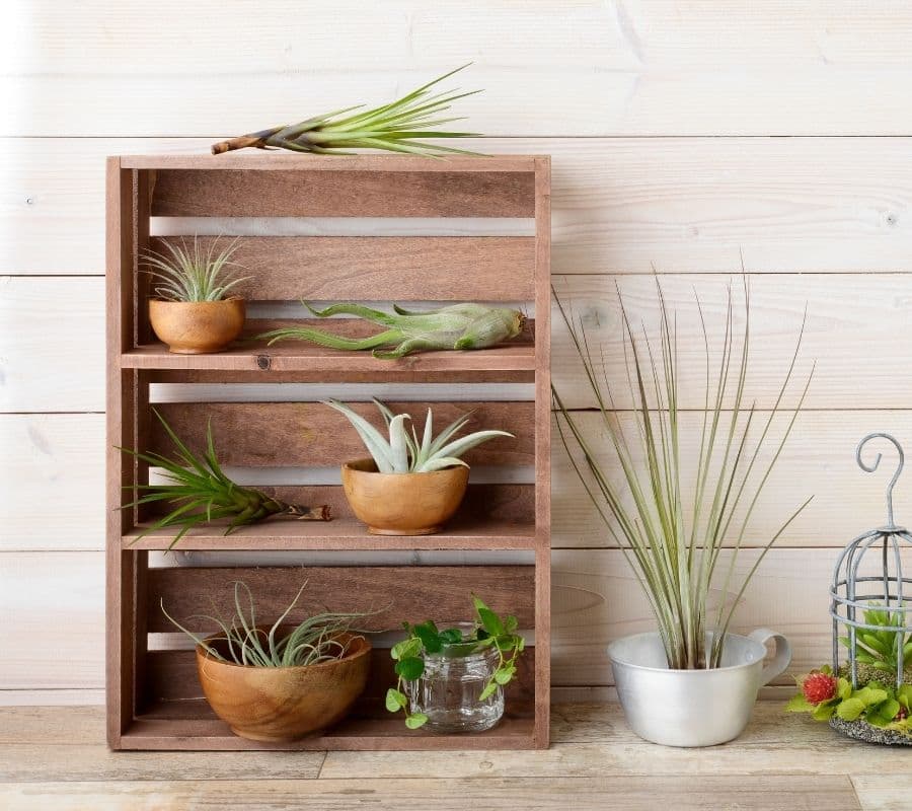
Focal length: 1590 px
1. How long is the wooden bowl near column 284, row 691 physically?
0.12 metres
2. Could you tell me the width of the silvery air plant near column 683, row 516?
0.17 metres
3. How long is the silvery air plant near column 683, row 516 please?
0.37 metres
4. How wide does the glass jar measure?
0.07 metres
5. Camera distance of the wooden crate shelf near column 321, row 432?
1.29 metres
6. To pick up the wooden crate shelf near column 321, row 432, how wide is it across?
0.35 metres
